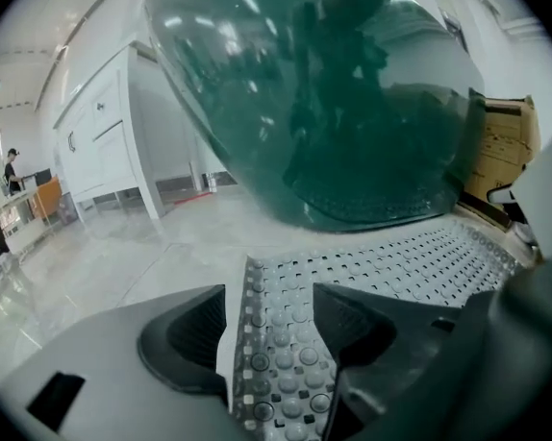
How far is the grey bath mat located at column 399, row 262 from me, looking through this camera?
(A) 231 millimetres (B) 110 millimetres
A
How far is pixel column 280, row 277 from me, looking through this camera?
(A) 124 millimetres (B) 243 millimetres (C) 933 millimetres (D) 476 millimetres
B
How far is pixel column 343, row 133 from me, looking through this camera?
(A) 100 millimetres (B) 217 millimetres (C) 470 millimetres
B
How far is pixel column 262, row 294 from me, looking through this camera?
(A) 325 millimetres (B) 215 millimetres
B
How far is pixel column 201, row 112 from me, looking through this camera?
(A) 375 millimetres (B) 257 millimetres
B
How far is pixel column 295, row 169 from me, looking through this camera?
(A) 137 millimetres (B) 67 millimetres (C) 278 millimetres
C
